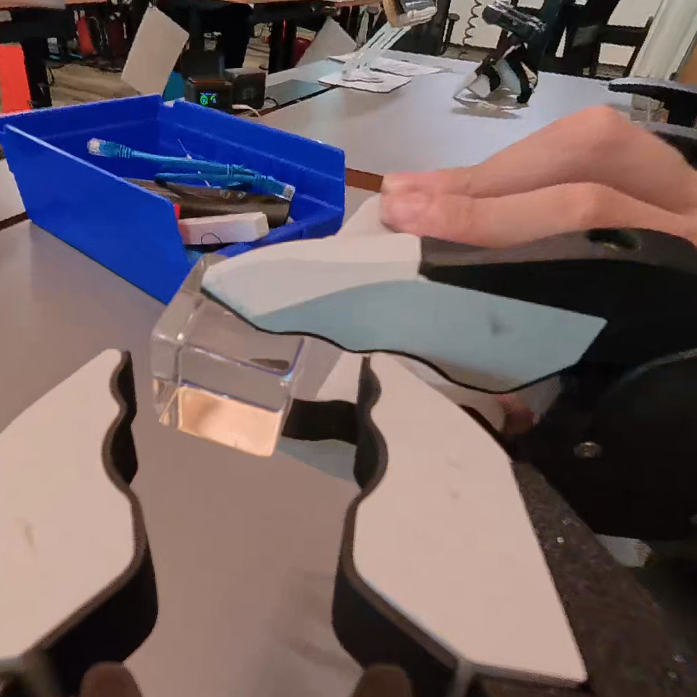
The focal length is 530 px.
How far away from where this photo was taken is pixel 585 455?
0.484 feet

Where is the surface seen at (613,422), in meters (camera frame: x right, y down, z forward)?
(0.060, 0.019, 0.138)

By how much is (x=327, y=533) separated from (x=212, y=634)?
0.084m

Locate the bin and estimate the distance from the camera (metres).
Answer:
(98, 207), 0.431 metres

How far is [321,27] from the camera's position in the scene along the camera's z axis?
14.438 feet

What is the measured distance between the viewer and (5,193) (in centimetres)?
58.8

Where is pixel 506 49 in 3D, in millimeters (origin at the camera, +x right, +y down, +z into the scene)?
(305, -620, 1269)

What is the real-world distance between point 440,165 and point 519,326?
775 millimetres

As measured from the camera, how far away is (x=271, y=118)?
967mm

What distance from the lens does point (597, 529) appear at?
0.551 ft

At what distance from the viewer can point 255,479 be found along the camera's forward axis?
0.305 meters

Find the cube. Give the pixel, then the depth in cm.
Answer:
[223, 386], 13.3 cm

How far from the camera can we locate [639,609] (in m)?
0.072

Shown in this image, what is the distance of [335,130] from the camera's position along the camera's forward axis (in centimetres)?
95.4
